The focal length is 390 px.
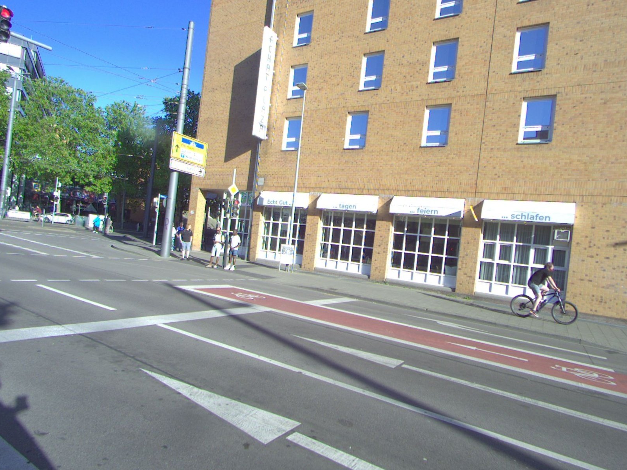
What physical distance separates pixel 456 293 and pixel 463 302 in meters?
1.80

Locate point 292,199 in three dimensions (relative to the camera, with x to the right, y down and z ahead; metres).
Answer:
(-1.08, -1.79, 20.31)

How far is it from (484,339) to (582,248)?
318 inches

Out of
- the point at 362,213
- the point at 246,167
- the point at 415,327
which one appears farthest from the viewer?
the point at 246,167

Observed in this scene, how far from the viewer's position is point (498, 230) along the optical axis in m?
15.5

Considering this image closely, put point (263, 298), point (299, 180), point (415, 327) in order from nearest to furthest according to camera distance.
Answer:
point (415, 327) → point (263, 298) → point (299, 180)

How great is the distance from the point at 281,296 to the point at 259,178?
470 inches

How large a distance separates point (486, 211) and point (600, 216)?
3726mm

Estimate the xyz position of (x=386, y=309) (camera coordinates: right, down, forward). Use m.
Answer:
(2.21, 2.15, 11.56)

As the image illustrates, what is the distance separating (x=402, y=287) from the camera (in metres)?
17.1

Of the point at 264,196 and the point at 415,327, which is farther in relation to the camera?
the point at 264,196

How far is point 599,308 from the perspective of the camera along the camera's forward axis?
529 inches

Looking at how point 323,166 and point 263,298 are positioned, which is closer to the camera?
point 263,298

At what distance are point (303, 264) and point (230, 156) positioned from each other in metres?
8.29

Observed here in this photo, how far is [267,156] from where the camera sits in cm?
2185

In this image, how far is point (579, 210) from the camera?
45.8ft

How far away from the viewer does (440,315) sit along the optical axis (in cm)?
1169

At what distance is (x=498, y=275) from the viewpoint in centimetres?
1555

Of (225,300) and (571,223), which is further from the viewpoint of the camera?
(571,223)

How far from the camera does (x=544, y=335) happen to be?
10.2 meters

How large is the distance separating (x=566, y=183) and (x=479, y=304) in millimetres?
5357

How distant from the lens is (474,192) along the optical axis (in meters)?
15.9

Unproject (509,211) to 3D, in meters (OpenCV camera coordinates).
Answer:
(7.53, -0.87, 14.83)
